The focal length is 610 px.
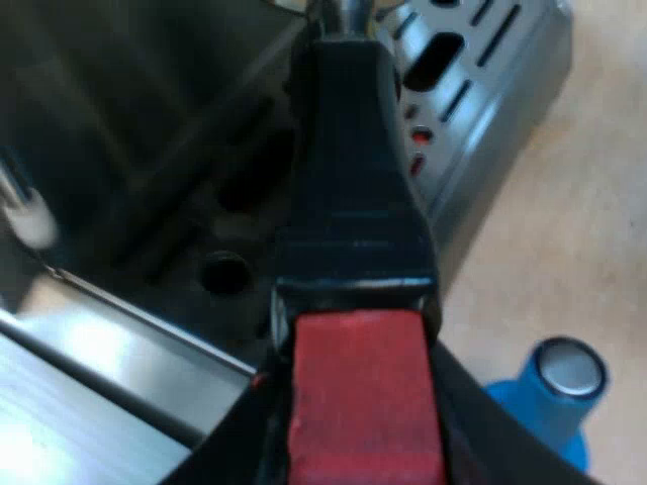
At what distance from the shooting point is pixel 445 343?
283mm

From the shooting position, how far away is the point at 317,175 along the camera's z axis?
109 mm

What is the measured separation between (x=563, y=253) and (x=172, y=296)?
20.1 cm

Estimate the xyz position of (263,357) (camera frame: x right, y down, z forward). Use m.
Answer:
(-0.012, 0.018, 0.109)

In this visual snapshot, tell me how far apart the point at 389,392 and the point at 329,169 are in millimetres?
43

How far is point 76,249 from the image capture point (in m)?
0.235

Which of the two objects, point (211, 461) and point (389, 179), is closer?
point (211, 461)

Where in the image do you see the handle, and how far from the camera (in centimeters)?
(354, 172), 10.9 centimeters

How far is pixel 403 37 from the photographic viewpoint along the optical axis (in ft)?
1.092

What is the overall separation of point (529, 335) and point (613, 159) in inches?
5.57

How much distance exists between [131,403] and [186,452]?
141mm

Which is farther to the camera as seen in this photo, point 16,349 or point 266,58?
point 266,58

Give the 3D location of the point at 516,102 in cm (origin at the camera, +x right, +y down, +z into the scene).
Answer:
(9.2, -7.7, 30.6)

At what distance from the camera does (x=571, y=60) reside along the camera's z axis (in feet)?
1.265

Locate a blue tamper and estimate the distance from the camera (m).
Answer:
(556, 389), 0.196 m

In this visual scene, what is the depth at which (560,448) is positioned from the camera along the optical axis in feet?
0.725

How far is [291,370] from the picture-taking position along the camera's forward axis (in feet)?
0.296

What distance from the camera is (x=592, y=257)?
12.45 inches

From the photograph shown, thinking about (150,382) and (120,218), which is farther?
(120,218)
